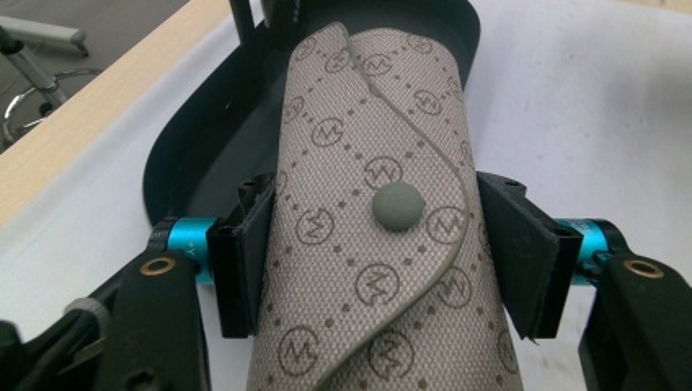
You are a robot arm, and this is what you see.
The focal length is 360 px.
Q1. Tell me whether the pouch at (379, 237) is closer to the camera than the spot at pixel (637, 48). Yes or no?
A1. Yes

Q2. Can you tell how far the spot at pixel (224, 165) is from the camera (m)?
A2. Roughly 0.229 m

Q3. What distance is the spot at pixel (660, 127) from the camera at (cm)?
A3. Roughly 24.9 cm

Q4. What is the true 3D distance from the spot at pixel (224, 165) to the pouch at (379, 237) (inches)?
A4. Roughly 7.4 in

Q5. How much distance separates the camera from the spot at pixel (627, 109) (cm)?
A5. Roughly 25.9 cm

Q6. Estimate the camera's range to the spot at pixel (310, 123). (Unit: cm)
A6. Roughly 7.9 cm

